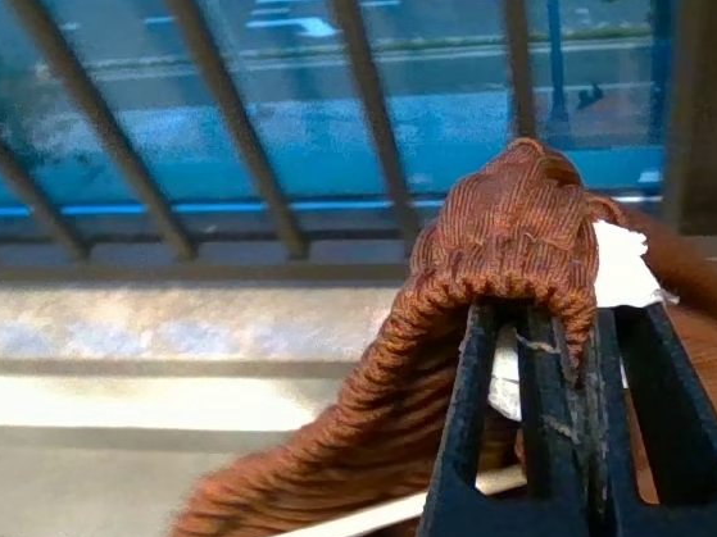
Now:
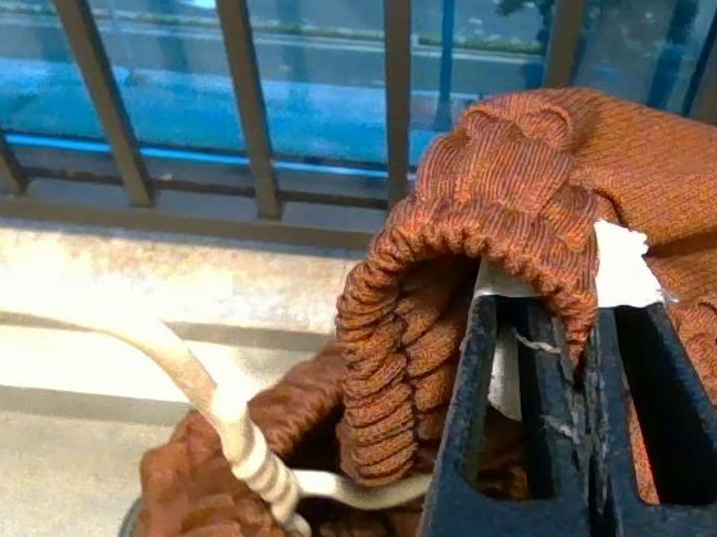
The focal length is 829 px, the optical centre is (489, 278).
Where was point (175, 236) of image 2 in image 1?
[222, 285]
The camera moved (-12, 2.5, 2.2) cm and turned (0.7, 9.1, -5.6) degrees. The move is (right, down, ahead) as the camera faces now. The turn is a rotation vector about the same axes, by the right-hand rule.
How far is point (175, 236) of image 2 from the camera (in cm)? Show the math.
In image 1: (222, 285)
Lens distortion: small
Corrected for the turn = (222, 285) rotated by (-0.7, -9.1, 5.6) degrees = (68, 261)
Shift in x = 68 − 175 = -107 px
Pixels from centre = 68 − 489 = -421 px
Depth = (focal length × move right − pixels from centre × move ahead) / shift = (829 × (-12) − (-421) × 2.2) / (-107) = (-9948 − (-926.2)) / (-107) = -9021.8 / (-107) = 84.3 cm
